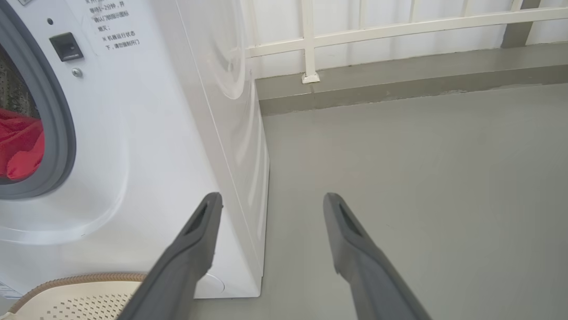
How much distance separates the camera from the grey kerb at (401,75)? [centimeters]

111.3 centimeters

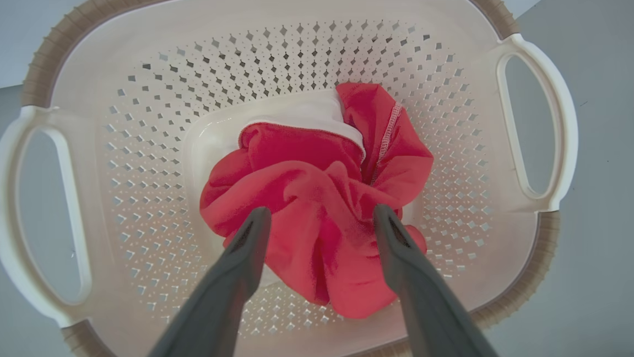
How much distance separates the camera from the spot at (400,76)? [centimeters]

21.2 centimeters

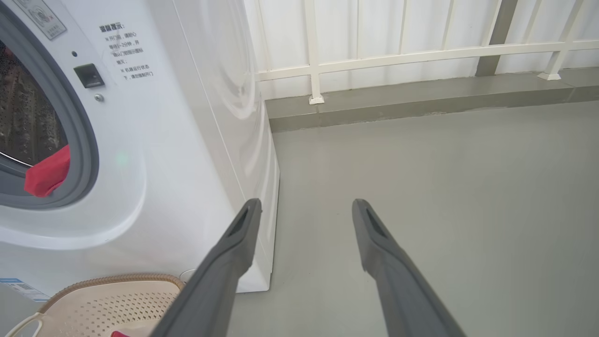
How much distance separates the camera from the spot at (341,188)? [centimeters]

76.1 centimeters

